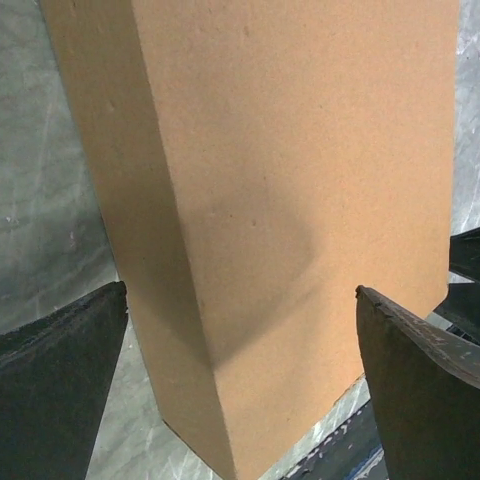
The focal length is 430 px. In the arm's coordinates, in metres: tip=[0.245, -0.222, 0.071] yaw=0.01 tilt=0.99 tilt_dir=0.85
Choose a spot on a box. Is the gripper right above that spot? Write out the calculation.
Box: pixel (263, 109)
Where the gripper would land: (240, 293)
Gap right in the picture: about 0.006 m
Gap up in the picture: about 0.061 m
Picture right, in the arm's axes = (cos(yaw), sin(yaw)) = (cos(0.01), sin(0.01)) = (1.000, 0.010)
Picture up, in the arm's axes = (-sin(yaw), cos(yaw)) = (-0.010, 1.000)
Move = gap right * picture right + gap up * picture up = 0.006 * (1.000, 0.010) + 0.061 * (-0.010, 1.000) = (0.005, 0.061) m
New position = tip + move = (0.245, -0.222) + (0.005, 0.061) = (0.250, -0.161) m
Distance to move = sqrt(0.005^2 + 0.061^2) = 0.061 m
Lined up (within 0.02 m)? 0.061 >= 0.02, so no
